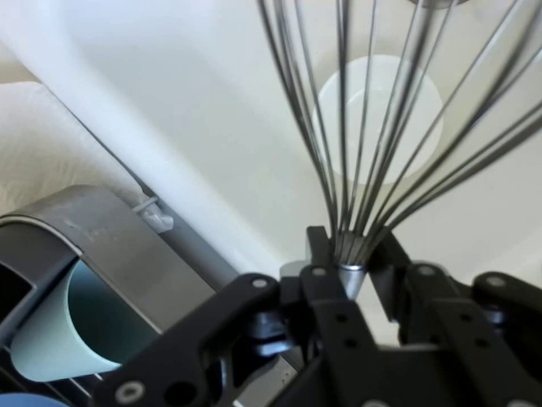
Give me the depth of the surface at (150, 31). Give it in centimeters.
43.0 cm
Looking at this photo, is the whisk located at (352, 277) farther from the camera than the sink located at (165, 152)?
nope
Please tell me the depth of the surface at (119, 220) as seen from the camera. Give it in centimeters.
29.7 cm
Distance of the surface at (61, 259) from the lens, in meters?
0.251 m
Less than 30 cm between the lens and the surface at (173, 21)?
nope
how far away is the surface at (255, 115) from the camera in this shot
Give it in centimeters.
47.4 cm
